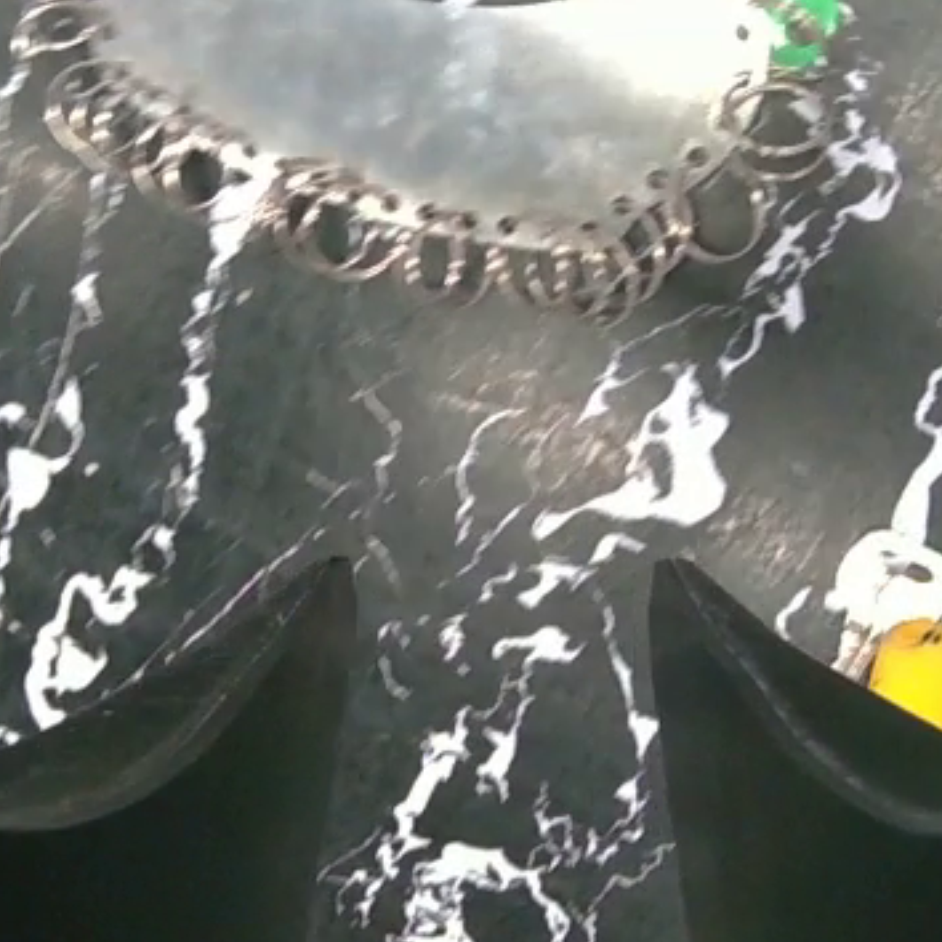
Input: How far are the tips of the gripper jaws from the yellow key @ (x=924, y=661)? (in cm)
Output: 14.5 cm
